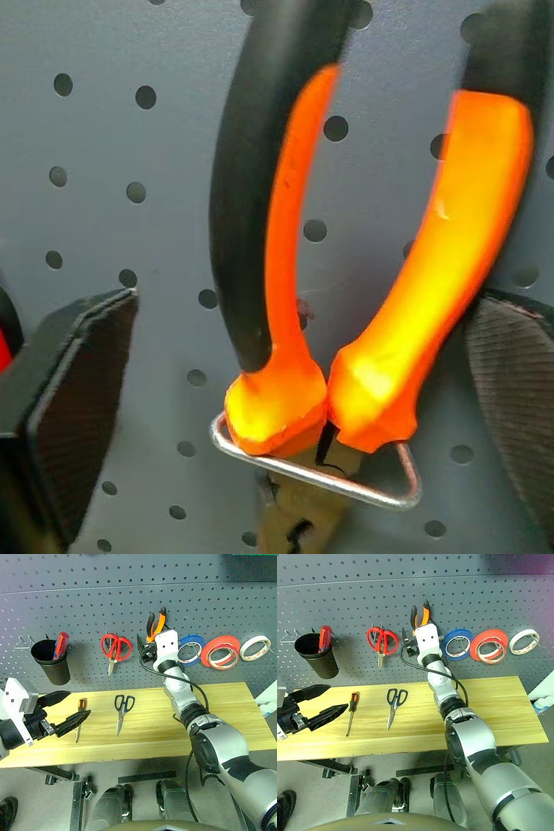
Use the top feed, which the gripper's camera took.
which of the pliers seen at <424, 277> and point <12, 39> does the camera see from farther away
Point <12, 39>
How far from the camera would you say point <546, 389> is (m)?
0.075 metres
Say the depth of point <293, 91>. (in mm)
61 millimetres
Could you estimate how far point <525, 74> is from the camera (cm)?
7.5 centimetres
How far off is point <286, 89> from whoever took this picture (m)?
0.061 metres
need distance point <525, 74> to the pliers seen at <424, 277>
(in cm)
3.9 centimetres
